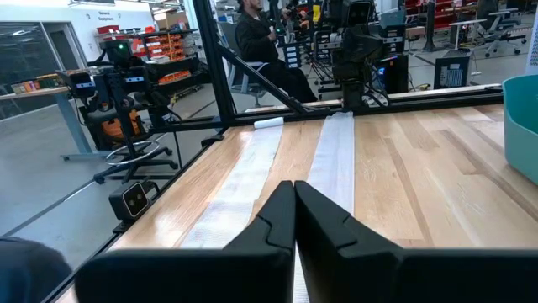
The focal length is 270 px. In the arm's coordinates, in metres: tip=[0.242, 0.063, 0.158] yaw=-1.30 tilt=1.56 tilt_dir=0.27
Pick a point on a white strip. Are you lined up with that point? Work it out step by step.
White strip: at (223, 221)
Going straight down, the gripper lands: below the image
Gap right in the image ~ -0.103 m
Gap up in the image ~ 0.232 m
Image right, in the arm's axes = (cos(yaw), sin(yaw)) = (cos(-1.30), sin(-1.30)) = (0.267, -0.964)
Image up, in the arm's axes = (-sin(yaw), cos(yaw)) = (0.964, 0.267)
Move = gap right * image right + gap up * image up = -0.103 * (0.267, -0.964) + 0.232 * (0.964, 0.267) = (0.196, 0.161) m
Goal = tip + move = (0.242, 0.063) + (0.196, 0.161) = (0.438, 0.224) m
Length of the move = sqrt(0.196**2 + 0.161**2) = 0.254 m
Lined up (within 0.02 m)? 0.254 >= 0.02, so no
